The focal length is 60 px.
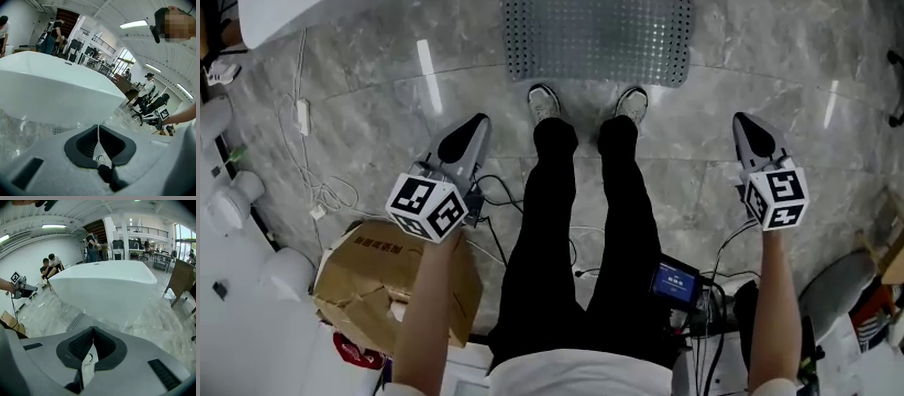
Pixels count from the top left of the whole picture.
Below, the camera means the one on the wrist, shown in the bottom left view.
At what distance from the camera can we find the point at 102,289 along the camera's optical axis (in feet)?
1.36

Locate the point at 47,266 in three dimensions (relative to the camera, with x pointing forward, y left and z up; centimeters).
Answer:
(133.9, 161.4, 104.2)

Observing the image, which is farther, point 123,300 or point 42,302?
point 42,302

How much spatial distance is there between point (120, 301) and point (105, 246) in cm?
343.2

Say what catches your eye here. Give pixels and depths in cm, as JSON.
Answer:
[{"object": "mat", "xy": [76, 321], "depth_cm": 77.9}]

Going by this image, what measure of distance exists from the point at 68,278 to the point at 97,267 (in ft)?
2.06

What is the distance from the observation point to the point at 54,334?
62.9 centimetres

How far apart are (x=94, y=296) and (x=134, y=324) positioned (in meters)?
0.62

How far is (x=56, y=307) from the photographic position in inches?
41.85

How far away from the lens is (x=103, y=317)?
0.71 m

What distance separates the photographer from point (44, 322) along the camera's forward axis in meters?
0.79

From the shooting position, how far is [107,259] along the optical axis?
2.88 meters

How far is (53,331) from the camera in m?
0.66

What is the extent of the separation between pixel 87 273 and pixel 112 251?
2934 mm

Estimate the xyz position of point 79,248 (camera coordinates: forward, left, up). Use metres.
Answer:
(3.577, 1.363, 3.967)

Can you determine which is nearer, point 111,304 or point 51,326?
point 111,304

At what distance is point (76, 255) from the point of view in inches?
139.72

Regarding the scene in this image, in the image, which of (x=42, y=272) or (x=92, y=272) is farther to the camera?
(x=42, y=272)
